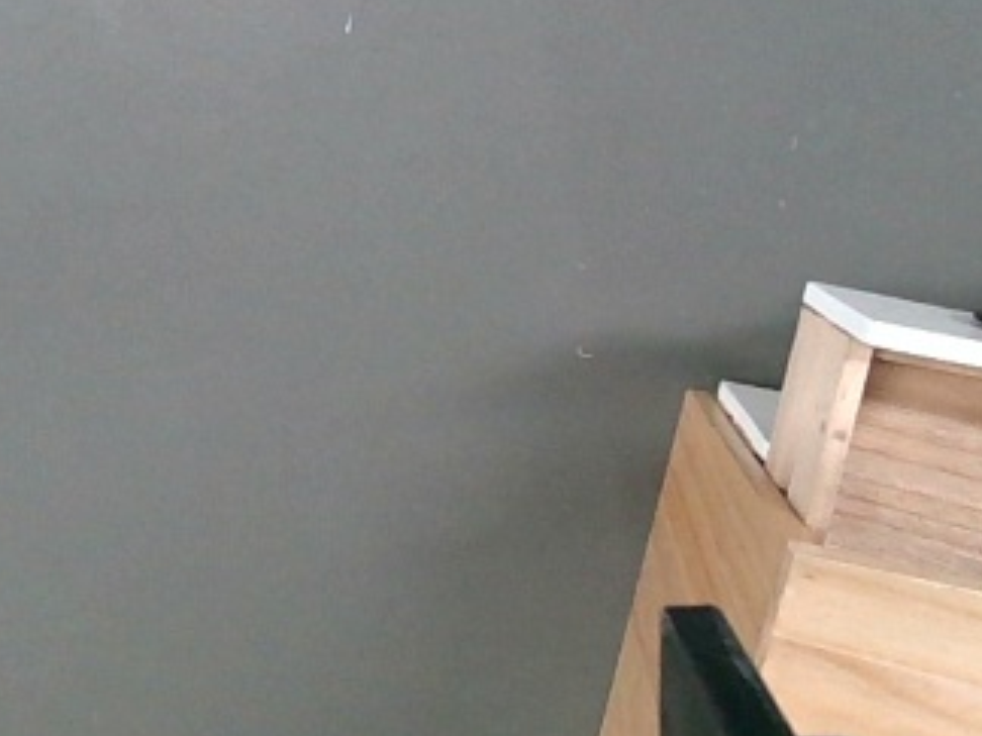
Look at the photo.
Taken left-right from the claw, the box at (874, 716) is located 17 cm right.
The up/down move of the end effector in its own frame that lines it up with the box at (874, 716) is 12 cm down.
